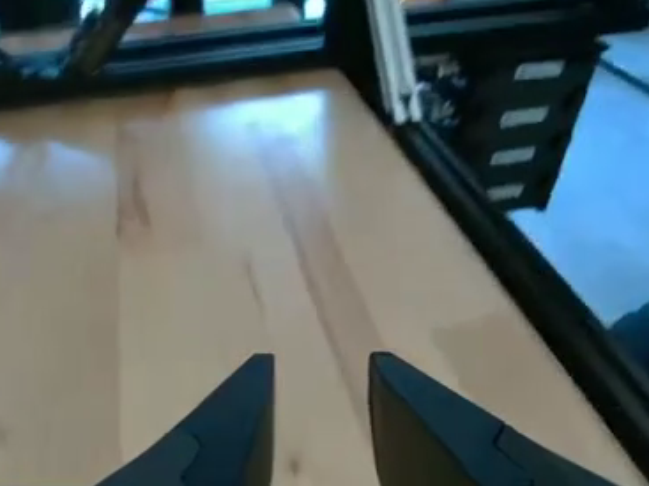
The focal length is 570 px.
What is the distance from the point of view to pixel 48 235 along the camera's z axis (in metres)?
0.31

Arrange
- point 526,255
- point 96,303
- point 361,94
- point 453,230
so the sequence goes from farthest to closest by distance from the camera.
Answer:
point 361,94 → point 453,230 → point 526,255 → point 96,303

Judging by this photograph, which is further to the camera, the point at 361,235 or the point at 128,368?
the point at 361,235

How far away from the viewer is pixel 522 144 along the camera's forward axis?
0.57 metres

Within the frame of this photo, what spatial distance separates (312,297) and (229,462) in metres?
0.22

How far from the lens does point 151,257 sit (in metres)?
0.30

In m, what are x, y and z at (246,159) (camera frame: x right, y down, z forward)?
(-0.052, -0.055, 0.380)

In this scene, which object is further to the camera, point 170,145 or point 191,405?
point 170,145

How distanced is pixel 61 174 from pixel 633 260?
1278 millimetres

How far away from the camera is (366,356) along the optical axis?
254 millimetres

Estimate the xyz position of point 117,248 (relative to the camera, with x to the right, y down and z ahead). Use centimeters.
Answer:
(-11.4, 0.3, 30.6)

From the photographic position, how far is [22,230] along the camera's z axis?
12.46 inches

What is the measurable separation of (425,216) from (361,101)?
0.15 meters

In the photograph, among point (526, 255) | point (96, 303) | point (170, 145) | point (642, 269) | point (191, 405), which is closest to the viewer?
point (191, 405)

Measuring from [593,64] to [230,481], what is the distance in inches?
22.82

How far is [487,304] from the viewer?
0.925 ft

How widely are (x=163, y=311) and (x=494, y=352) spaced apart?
153 millimetres

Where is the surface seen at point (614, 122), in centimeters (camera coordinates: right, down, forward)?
(85.6, -35.5, 181.8)

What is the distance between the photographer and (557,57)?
0.53 m

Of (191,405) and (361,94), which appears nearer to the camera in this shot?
(191,405)

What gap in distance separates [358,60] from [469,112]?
114mm

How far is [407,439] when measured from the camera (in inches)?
3.24

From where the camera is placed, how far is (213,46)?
0.49m
